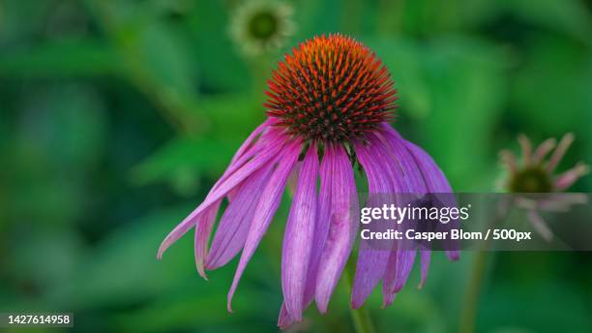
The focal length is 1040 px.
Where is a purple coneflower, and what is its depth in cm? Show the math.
Position in the image: (326, 150)
Edge pixels: (280, 324), (364, 45)
Size in the image = sqrt((364 - 280)^2 + (324 - 45)^2) = 291 px
Actual size: about 7.2 cm
Distance = focal length * actual size / size in the image = 1040 * 7.2 / 291 = 25.7 cm
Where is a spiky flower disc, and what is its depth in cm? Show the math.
Position in the image: (331, 90)
Edge pixels: (266, 92), (394, 88)
Size in the image = sqrt((394 - 266)^2 + (92 - 88)^2) = 128 px
Actual size: about 3.5 cm
Distance = focal length * actual size / size in the image = 1040 * 3.5 / 128 = 28.4 cm
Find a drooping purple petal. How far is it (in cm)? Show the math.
Position in the image: (318, 231)
Edge pixels: (289, 324), (332, 144)
Size in the image = sqrt((332 - 289)^2 + (324 - 144)^2) = 185 px
Actual size: about 4.3 cm
Distance = focal length * actual size / size in the image = 1040 * 4.3 / 185 = 24.2 cm
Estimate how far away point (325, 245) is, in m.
0.237
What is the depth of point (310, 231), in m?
0.237
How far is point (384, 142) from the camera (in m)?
0.266
